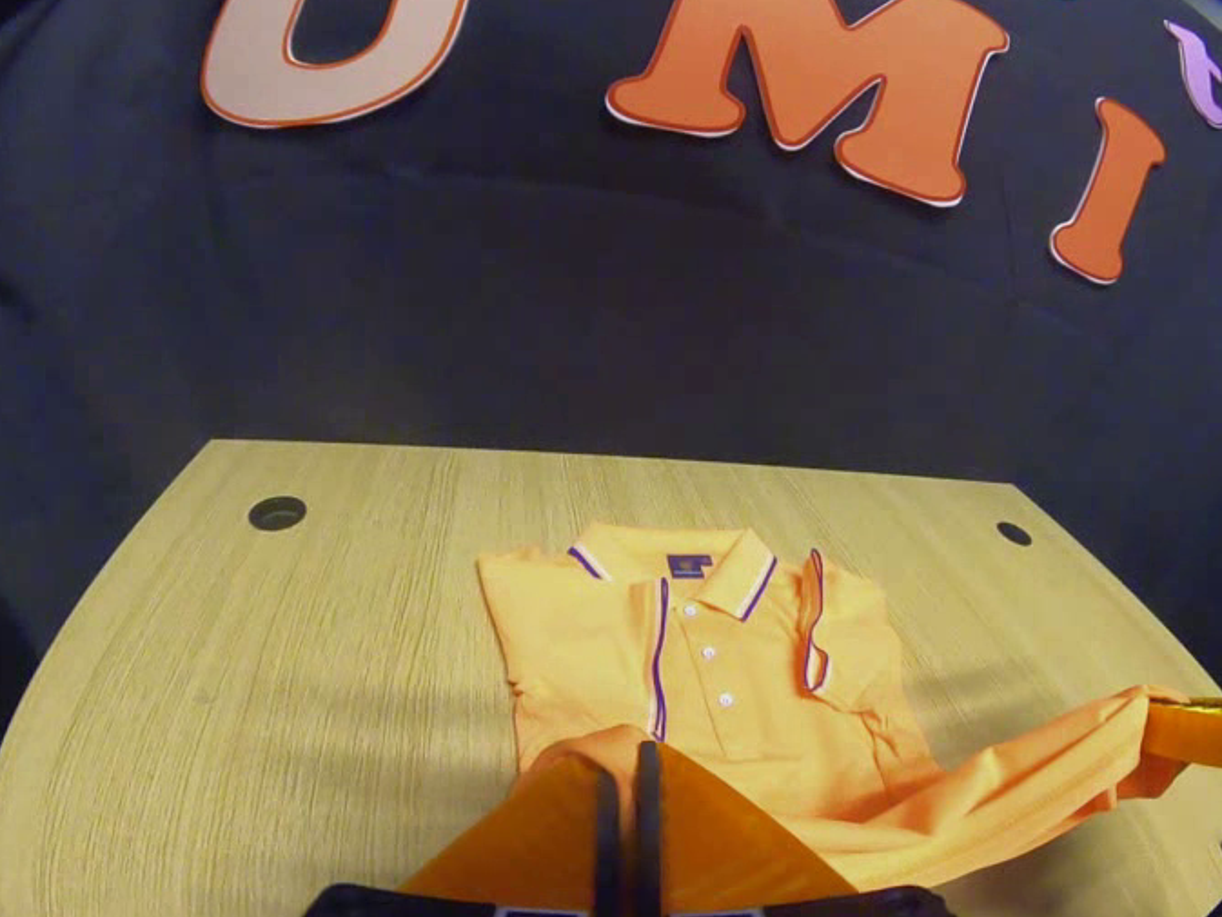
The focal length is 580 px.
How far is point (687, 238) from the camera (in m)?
0.46
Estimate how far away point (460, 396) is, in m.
0.54
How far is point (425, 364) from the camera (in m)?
0.51
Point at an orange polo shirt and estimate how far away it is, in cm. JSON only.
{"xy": [694, 643], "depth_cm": 39.5}
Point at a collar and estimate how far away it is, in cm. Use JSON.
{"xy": [621, 552], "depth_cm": 46.1}
